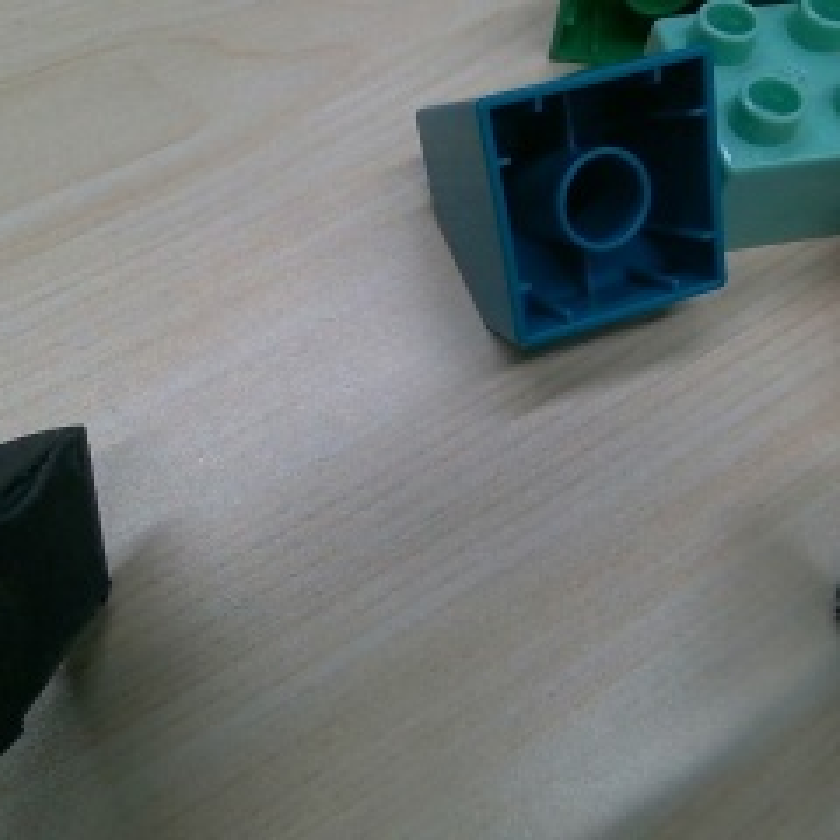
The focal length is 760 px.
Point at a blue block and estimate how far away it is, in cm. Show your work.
Location: (568, 159)
Edges: (444, 235), (714, 174)
Size in pixels = √((714 − 444)² + (235 − 174)²) = 277 px
Actual size ≈ 3.8 cm
Depth = focal length × actual size / size in pixels = 760 × 3.8 / 277 = 10.4 cm
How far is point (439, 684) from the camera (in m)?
0.091
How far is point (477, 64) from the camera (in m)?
0.138
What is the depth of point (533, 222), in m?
0.104
